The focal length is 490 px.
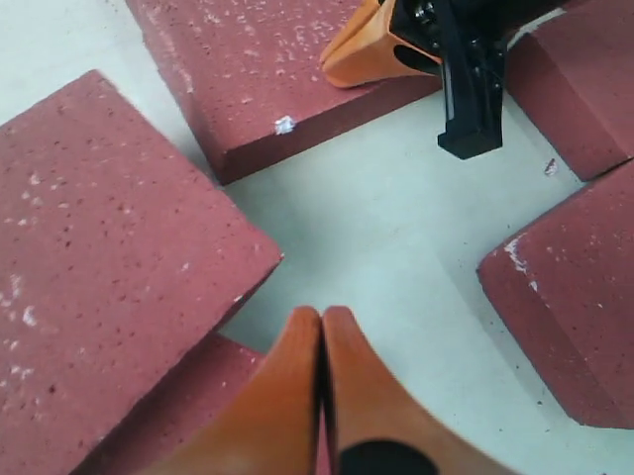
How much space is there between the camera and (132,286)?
0.19 metres

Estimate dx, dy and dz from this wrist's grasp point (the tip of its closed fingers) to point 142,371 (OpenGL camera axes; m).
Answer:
(-0.064, -0.025, -0.058)

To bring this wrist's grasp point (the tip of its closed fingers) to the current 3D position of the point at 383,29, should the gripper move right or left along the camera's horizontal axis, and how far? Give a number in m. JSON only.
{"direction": "right", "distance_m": 0.033}

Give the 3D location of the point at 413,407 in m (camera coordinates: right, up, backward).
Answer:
(0.015, -0.029, -0.074)

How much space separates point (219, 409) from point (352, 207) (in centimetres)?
15.8

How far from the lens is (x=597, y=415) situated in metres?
0.28

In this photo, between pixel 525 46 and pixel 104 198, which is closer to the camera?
pixel 104 198

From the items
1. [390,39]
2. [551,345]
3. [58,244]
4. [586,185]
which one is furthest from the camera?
[586,185]

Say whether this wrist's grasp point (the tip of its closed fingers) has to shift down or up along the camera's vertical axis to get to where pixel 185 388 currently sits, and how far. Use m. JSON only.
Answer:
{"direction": "down", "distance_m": 0.047}

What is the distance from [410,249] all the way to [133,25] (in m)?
0.25

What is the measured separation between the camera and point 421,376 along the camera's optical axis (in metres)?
0.30

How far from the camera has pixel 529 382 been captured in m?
0.32

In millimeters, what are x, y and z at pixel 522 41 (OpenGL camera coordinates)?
(152, 128, -361)

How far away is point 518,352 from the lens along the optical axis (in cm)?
32.1

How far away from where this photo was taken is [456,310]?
1.057ft

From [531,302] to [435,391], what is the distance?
79 mm

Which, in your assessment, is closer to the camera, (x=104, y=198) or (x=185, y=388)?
(x=104, y=198)

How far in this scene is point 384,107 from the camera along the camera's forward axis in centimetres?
34.6

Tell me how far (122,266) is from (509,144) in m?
0.30

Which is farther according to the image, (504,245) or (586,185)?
(586,185)

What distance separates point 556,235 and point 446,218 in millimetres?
72

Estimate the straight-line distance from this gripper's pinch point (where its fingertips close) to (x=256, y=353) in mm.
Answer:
127

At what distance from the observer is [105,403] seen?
171mm

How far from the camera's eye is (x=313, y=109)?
0.29 meters

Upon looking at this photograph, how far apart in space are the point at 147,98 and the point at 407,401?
0.30m

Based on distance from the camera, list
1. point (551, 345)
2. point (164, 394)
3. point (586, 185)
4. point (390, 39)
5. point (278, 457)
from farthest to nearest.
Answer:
point (586, 185)
point (551, 345)
point (390, 39)
point (164, 394)
point (278, 457)

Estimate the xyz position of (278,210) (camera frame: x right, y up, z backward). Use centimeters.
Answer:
(-2.4, 0.3, -31.9)
